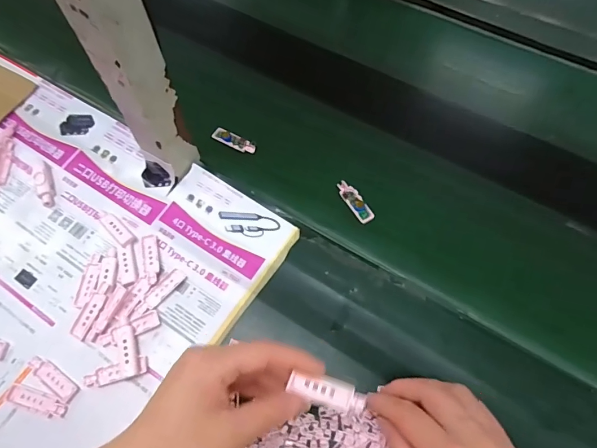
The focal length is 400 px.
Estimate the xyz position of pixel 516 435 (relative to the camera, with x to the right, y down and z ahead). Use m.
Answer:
(0.185, 0.180, 0.339)

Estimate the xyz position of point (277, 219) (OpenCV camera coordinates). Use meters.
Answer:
(-0.022, -0.004, 0.416)

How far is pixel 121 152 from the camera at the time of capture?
0.450 meters

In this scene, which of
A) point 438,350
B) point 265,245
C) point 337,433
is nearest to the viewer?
point 337,433

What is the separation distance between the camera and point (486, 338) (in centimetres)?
36.2

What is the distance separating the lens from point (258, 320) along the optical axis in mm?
374

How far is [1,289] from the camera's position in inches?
15.41

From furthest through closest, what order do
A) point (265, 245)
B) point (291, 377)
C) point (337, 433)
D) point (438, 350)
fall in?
point (265, 245) → point (438, 350) → point (337, 433) → point (291, 377)

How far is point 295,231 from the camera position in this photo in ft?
1.349

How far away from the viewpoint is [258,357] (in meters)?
0.250

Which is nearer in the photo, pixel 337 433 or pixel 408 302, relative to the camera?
pixel 337 433

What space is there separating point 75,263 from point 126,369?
0.413 feet

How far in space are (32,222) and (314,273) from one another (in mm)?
301

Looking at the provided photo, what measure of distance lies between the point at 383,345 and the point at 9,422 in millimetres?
331

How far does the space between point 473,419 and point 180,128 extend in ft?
1.129

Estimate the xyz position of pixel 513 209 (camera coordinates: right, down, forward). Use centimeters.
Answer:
(23.5, -1.6, 43.4)

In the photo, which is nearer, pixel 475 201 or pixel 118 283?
pixel 118 283

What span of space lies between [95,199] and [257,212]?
0.587ft

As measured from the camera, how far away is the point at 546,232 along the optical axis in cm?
42.7

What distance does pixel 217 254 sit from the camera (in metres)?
0.402

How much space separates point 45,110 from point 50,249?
7.66 inches

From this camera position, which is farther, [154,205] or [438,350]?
[154,205]

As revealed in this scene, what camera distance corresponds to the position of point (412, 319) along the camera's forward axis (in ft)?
1.216
